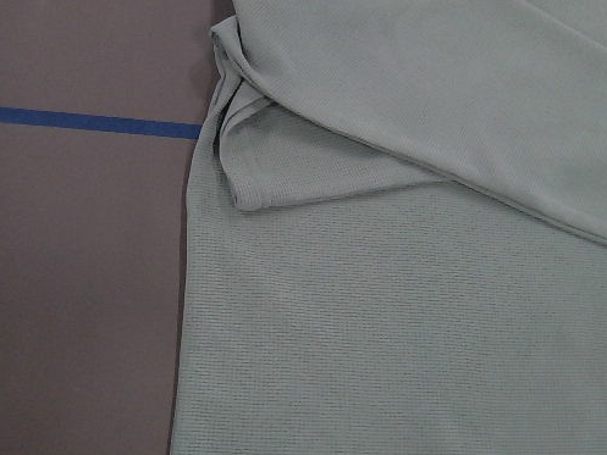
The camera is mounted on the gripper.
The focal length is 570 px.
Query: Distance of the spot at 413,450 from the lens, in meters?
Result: About 0.31 meters.
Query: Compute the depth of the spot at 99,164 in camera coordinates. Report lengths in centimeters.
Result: Looks like 33 centimeters.
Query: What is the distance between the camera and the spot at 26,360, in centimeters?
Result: I'd estimate 30 centimeters.
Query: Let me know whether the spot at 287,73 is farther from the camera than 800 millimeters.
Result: No
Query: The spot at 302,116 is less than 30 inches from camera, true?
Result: Yes
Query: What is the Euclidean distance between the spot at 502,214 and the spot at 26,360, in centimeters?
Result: That's roughly 29 centimeters.
